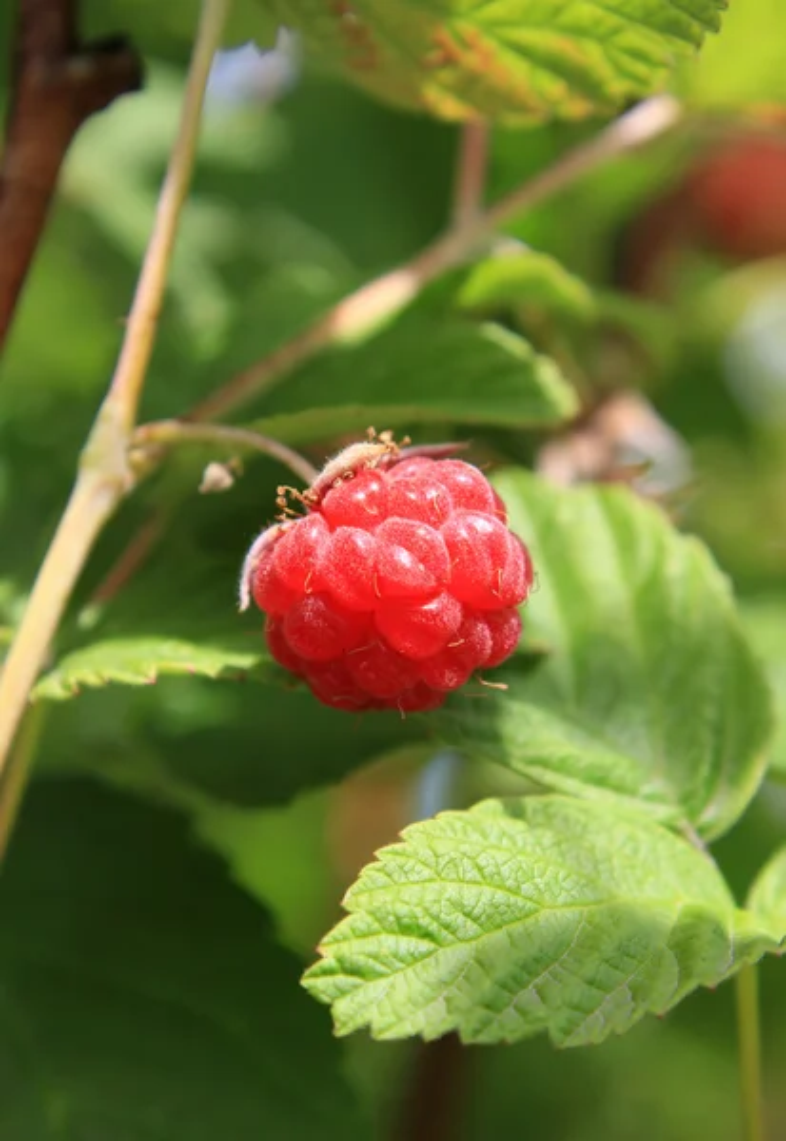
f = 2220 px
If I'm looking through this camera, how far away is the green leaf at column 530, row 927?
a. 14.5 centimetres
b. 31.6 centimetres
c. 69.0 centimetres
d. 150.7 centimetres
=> a
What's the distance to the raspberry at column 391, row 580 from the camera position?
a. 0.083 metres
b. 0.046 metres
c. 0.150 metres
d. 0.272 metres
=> c
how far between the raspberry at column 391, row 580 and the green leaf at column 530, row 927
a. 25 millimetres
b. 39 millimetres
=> a
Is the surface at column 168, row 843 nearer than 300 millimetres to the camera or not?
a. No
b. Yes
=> b
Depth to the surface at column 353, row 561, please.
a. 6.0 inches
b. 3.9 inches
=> a
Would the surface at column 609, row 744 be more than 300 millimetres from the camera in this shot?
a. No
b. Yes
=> a
